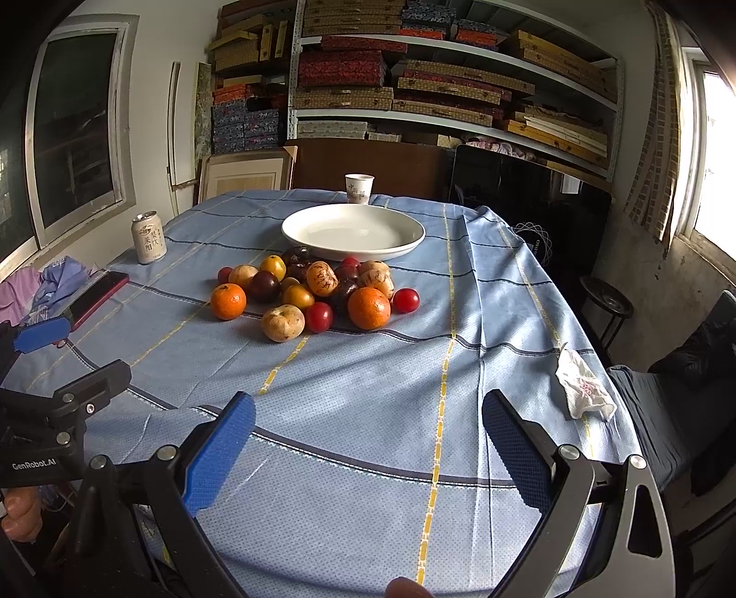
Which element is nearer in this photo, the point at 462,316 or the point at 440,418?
the point at 440,418

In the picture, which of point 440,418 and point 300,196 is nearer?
point 440,418

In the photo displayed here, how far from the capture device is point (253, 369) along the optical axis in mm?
241

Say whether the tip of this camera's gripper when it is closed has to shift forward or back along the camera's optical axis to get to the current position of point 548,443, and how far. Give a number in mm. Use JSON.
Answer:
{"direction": "back", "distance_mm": 61}

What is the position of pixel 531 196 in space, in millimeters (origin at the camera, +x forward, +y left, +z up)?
(1199, -833, 607)

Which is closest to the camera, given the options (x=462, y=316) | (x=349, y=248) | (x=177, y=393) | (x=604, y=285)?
(x=177, y=393)

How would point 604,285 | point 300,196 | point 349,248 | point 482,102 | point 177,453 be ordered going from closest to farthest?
1. point 177,453
2. point 349,248
3. point 300,196
4. point 482,102
5. point 604,285

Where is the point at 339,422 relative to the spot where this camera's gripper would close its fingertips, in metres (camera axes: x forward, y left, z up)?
(0.078, 0.024, -0.048)

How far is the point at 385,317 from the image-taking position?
0.30m

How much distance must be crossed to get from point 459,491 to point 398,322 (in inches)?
7.93

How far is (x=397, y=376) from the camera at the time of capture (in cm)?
25.4

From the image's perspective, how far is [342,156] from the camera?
1.36m

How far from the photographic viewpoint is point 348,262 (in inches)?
15.40

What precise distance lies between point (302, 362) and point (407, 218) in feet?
1.32

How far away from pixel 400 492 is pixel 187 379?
0.672 feet

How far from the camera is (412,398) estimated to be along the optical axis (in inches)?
9.30

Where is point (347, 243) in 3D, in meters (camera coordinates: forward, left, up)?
(0.490, 0.040, 0.125)

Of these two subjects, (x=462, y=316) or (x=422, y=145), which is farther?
(x=422, y=145)

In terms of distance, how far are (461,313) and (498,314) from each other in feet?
0.20

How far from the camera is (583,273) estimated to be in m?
1.32

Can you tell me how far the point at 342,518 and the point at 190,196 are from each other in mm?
1937

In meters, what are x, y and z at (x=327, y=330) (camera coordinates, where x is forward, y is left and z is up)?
(0.311, 0.047, -0.018)

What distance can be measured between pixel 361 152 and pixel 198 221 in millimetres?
1065

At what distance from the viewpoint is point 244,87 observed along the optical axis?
122.8 cm

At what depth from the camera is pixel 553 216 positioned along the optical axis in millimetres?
1218

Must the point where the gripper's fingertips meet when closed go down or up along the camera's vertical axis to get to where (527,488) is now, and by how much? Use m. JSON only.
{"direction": "down", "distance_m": 0.017}

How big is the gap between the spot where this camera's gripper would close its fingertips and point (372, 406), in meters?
0.10
